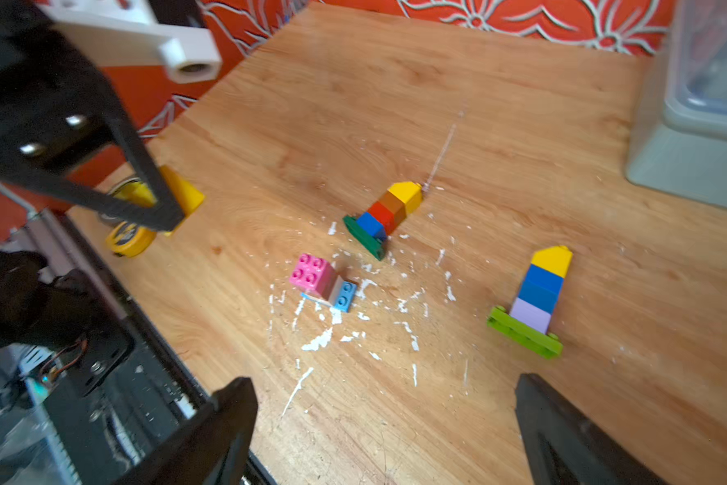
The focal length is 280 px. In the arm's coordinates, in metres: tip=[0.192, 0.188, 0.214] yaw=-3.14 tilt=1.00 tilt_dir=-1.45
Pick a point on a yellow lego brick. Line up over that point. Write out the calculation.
Yellow lego brick: pixel (553, 260)
Where the gripper would land: (423, 400)
Gap right in the image ≈ 0.140 m
Gap up in the image ≈ 0.117 m
Image right, in the arm's axes = (cos(yaw), sin(yaw)) = (cos(-3.14), sin(-3.14)) = (-1.000, -0.002)
Image up, in the arm's axes = (-sin(yaw), cos(yaw)) = (0.002, -1.000)
Move = gap right · image right + gap up · image up = 0.140 · (-1.000, -0.002) + 0.117 · (0.002, -1.000) = (-0.140, -0.117) m
Goal = tip + move = (0.192, 0.188) + (-0.140, -0.117) = (0.052, 0.071) m
Distance to move = √((-0.140)² + (-0.117)²) = 0.182 m
Lined up before the move (within 0.02 m)? 0.182 ≥ 0.02, so no
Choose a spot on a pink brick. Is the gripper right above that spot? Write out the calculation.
Pink brick: pixel (313, 277)
Where the gripper would land: (423, 400)
Gap right in the image ≈ -0.098 m
Gap up in the image ≈ 0.097 m
Image right, in the arm's axes = (cos(yaw), sin(yaw)) = (cos(-3.14), sin(-3.14)) = (-1.000, -0.002)
Image up, in the arm's axes = (-sin(yaw), cos(yaw)) = (0.002, -1.000)
Move = gap right · image right + gap up · image up = -0.098 · (-1.000, -0.002) + 0.097 · (0.002, -1.000) = (0.098, -0.097) m
Goal = tip + move = (0.192, 0.188) + (0.098, -0.097) = (0.290, 0.091) m
Distance to move = √(0.098² + (-0.097)²) = 0.138 m
Lined up (within 0.02 m)? 0.138 ≥ 0.02, so no
